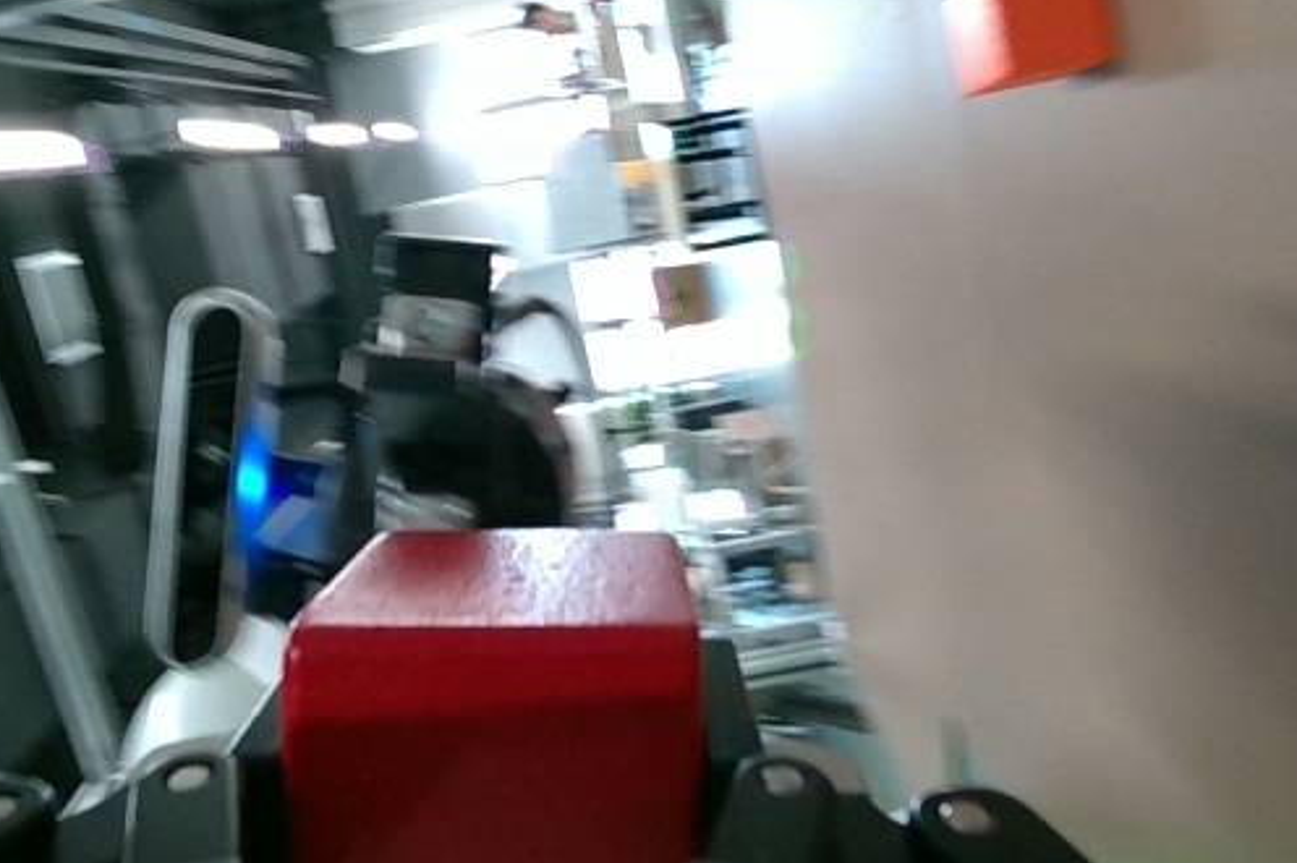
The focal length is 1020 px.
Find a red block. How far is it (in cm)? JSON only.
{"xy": [495, 691], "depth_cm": 11.8}
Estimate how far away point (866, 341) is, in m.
0.95
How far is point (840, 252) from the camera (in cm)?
99.7
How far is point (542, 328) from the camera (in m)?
0.41
